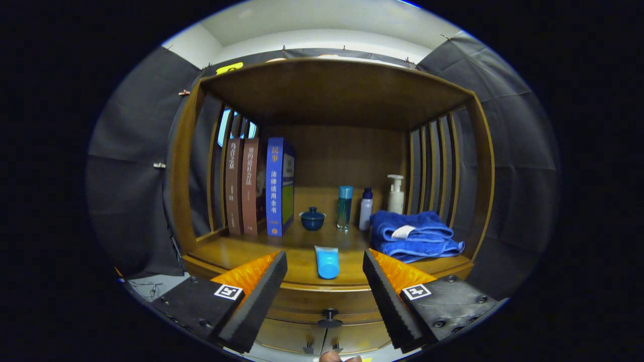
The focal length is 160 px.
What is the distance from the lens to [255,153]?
13.44 inches

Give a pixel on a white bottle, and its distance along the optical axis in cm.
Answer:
(366, 208), 43.2 cm

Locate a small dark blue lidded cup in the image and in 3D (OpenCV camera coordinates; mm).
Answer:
(312, 219), at (-33, 92, 409)

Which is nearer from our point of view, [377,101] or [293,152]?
[377,101]

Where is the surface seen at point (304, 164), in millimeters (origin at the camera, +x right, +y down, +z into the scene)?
(-69, -86, 517)

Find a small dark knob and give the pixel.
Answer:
(330, 316)

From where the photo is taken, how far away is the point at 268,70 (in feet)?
0.61

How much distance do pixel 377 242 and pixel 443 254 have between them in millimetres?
136

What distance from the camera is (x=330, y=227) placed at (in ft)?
1.50

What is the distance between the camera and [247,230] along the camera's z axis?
0.35 metres

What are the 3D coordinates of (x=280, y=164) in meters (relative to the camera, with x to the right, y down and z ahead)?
(-0.100, -0.059, 0.351)

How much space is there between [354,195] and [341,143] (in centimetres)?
19.8

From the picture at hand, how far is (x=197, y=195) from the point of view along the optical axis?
796 millimetres

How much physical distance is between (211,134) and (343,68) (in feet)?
3.11

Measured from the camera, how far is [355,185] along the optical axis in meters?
0.52

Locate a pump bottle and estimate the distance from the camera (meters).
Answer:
[396,193], 0.429 meters

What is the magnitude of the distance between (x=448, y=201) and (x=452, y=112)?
0.807 ft

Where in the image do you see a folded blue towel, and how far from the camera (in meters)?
[413, 235], 0.246 meters

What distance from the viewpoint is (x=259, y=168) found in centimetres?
36.1

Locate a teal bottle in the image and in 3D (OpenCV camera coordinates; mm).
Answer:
(345,207), at (51, 61, 429)

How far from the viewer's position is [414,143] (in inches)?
18.93

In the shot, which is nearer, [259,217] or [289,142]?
[259,217]

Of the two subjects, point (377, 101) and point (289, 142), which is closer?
point (377, 101)
